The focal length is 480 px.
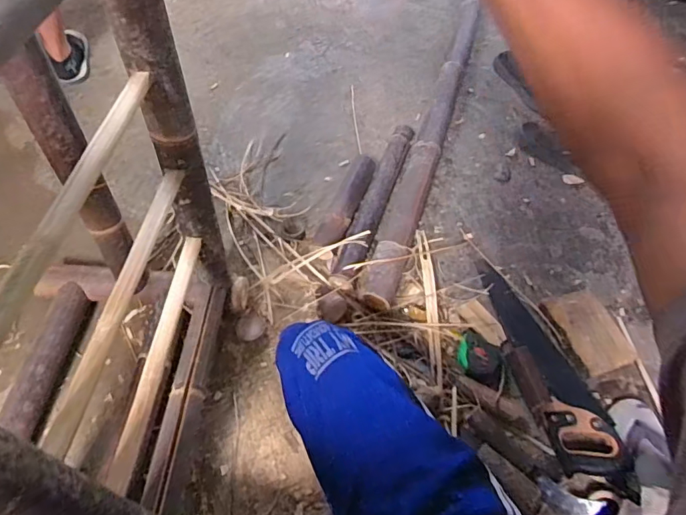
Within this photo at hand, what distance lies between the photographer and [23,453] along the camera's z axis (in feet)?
1.198

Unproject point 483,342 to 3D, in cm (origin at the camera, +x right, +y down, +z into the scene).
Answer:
(27.5, 16.7, 98.8)

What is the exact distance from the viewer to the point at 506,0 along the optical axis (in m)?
0.292

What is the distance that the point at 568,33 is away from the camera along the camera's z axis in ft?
0.944

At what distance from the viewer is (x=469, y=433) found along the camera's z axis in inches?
34.98

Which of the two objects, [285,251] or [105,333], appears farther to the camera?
[285,251]

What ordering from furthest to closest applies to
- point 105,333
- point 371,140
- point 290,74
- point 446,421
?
point 290,74 → point 371,140 → point 446,421 → point 105,333

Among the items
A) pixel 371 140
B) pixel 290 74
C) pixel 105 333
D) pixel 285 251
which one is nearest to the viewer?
pixel 105 333

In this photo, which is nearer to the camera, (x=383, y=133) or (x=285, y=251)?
(x=285, y=251)

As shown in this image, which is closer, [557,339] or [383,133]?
[557,339]

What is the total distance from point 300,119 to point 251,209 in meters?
0.324

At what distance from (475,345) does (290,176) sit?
61.0 cm

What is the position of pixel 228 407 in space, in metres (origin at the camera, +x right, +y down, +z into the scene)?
(-0.216, 0.280, 0.916)

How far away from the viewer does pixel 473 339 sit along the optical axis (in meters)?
0.981

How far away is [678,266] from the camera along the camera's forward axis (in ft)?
0.852

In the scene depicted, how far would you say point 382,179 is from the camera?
1.170 meters

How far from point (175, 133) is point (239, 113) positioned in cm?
75.4

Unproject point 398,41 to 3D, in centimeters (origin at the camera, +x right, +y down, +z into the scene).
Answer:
(17.5, -68.4, 150.1)

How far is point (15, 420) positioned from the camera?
2.662 ft

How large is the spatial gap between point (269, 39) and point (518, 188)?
92.7cm

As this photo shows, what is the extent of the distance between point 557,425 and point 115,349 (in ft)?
2.752

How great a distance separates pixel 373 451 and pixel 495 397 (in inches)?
14.74

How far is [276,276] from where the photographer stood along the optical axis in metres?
1.071
